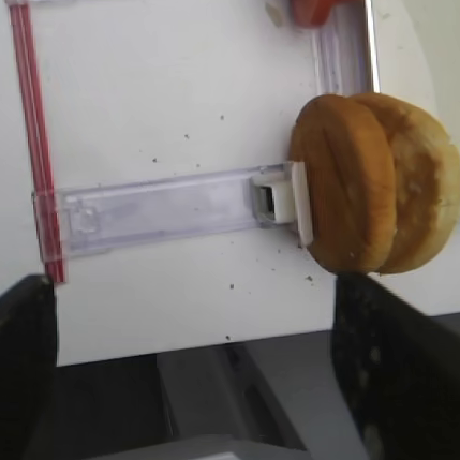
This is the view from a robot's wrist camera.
From the lens, the bun halves located at <377, 196> is about 213 mm away.
Lining my fingers up with the bun halves located at <377, 196> takes a sideways move of 75 mm right.
